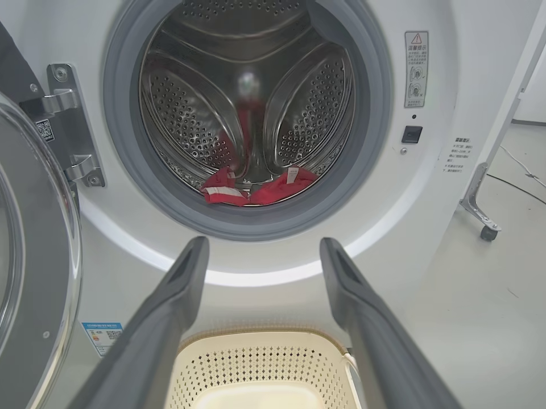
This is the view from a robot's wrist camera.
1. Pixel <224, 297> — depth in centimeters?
42.1 centimetres
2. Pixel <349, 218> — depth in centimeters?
38.2 centimetres
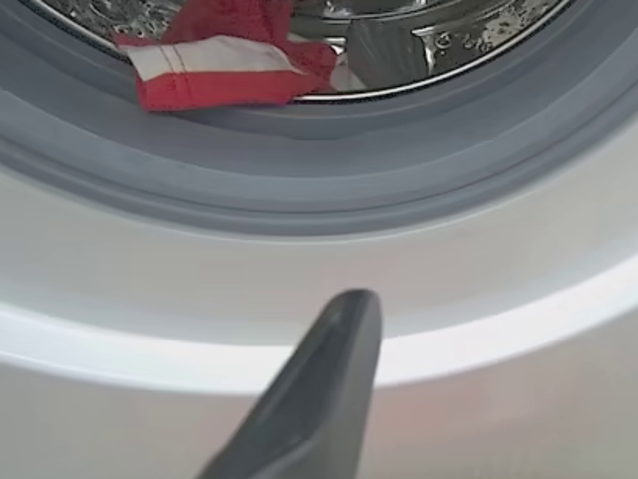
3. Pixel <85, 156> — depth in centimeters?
28.0 centimetres
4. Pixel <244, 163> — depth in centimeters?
29.5 centimetres
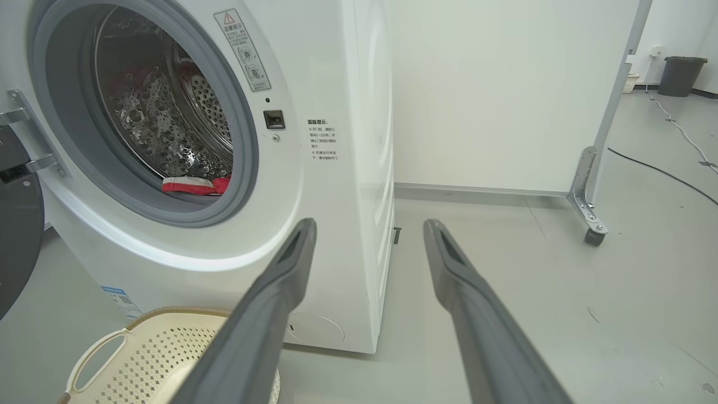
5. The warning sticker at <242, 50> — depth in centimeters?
27.0 centimetres
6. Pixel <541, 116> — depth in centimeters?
72.1 centimetres
